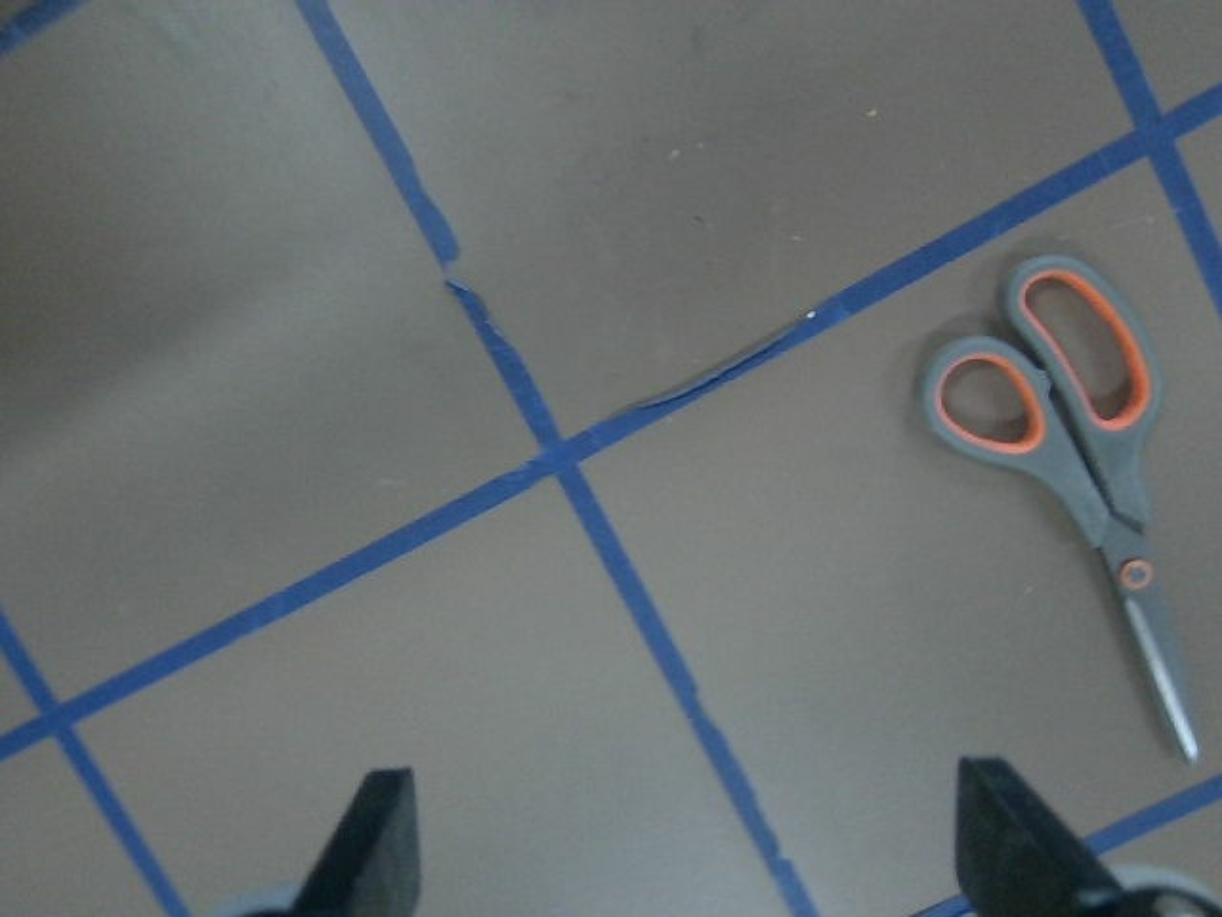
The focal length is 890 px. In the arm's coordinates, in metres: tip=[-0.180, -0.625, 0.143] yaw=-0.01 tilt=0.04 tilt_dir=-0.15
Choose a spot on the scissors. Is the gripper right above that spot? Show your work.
Scissors: at (1083, 453)
Spot straight below the gripper: (630, 560)
Offset right in the picture ≈ 0.169 m
Offset up in the picture ≈ 0.038 m
Picture right, in the arm's axes = (cos(yaw), sin(yaw)) = (cos(-0.01), sin(-0.01)) = (1.000, -0.010)
Picture up, in the arm's axes = (-sin(yaw), cos(yaw)) = (0.010, 1.000)
Move = offset right × picture right + offset up × picture up = 0.169 × (1.000, -0.010) + 0.038 × (0.010, 1.000) = (0.169, 0.036) m
New position = tip + move = (-0.180, -0.625) + (0.169, 0.036) = (-0.011, -0.589) m
Distance to move = √(0.169² + 0.036²) = 0.173 m
Lined up (within 0.02 m)? 0.173 ≥ 0.02, so no
